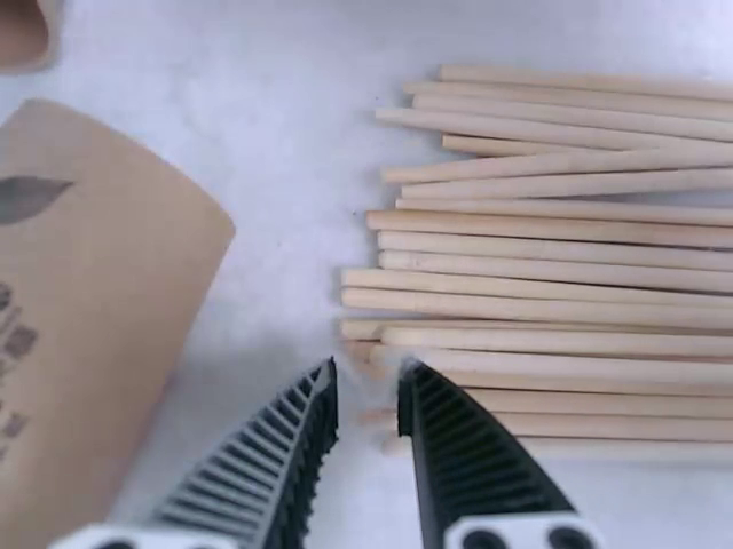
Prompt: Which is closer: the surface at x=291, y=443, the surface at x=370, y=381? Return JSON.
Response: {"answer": "surface at x=291, y=443"}

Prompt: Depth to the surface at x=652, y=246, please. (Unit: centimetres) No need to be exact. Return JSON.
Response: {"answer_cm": 13}

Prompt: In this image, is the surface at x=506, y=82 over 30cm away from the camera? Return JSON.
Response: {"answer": false}

